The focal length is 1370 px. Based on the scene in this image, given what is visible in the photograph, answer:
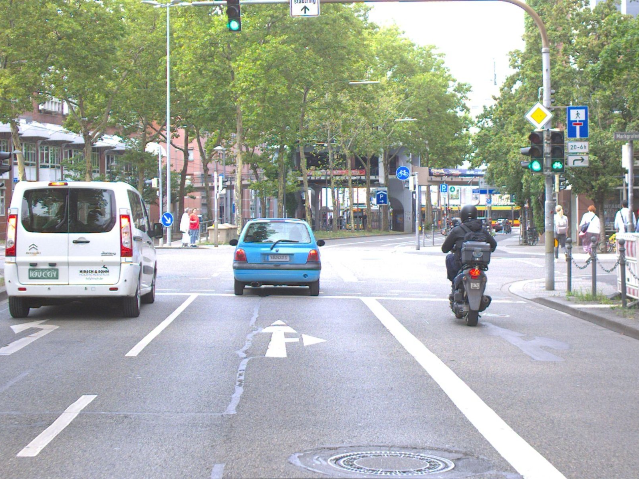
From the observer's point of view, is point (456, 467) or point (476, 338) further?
point (476, 338)

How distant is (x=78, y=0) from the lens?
70.5 m

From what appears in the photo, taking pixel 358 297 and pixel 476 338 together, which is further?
pixel 358 297

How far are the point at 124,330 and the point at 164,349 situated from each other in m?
2.33

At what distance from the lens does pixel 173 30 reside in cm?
7862

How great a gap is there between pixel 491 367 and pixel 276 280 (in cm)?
1026

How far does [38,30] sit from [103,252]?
2003 inches

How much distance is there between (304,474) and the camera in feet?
26.6

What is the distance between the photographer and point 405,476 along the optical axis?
26.7 ft

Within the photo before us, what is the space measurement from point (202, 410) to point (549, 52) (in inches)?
1932

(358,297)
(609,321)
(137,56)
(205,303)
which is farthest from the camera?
(137,56)

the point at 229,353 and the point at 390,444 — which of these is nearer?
the point at 390,444

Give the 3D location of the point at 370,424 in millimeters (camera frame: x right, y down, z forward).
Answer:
(369, 1340, 9968)

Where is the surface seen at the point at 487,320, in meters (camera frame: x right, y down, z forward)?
(2.18, 1.05, 17.78)

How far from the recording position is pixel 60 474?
26.2 feet

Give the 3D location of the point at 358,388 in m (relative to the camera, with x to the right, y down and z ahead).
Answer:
(0.35, 1.30, 12.06)

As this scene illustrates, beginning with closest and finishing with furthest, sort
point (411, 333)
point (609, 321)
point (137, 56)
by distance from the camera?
point (411, 333), point (609, 321), point (137, 56)

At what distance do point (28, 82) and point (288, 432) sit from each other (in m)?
59.1

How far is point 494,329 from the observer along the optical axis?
17.6m

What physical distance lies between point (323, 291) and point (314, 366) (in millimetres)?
12196

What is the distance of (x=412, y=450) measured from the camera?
895 centimetres

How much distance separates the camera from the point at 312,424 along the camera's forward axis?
9903mm

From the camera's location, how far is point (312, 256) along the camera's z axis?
78.1 ft
